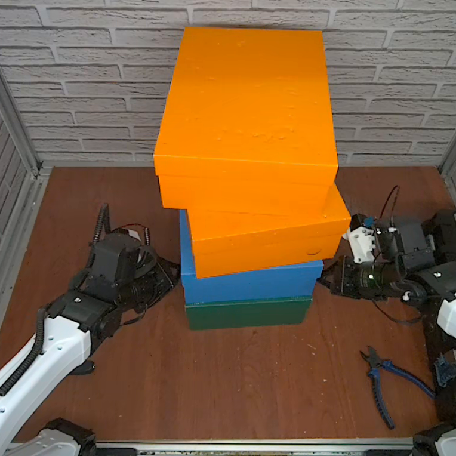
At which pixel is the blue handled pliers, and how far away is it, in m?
(376, 363), 0.872 m
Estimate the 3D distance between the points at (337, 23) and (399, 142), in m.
0.423
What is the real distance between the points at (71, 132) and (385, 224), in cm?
88.0
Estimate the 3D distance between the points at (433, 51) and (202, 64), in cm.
61.4
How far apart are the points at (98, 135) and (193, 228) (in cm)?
65.3
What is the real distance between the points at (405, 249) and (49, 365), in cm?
50.1
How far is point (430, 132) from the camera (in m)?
1.187
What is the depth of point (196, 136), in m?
0.613
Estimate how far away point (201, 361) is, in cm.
88.4
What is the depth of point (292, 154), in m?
0.588
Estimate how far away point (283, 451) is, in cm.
79.0
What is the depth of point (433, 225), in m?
0.921
